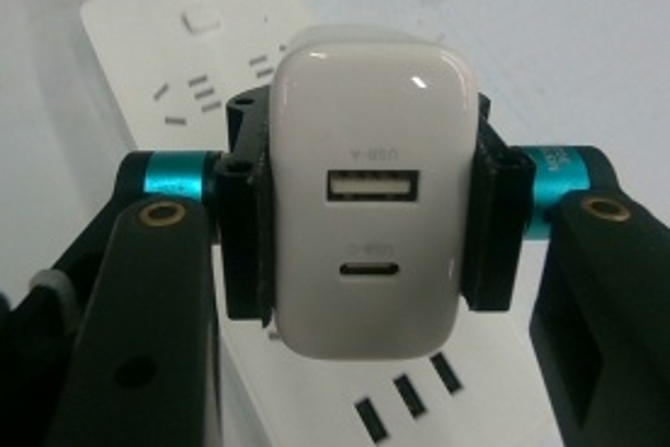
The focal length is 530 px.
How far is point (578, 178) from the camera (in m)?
0.089
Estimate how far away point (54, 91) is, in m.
0.224
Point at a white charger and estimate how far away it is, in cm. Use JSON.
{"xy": [372, 115], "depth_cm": 8.8}
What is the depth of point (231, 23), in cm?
21.8
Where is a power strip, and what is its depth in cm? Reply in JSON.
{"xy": [190, 32], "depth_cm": 21.2}
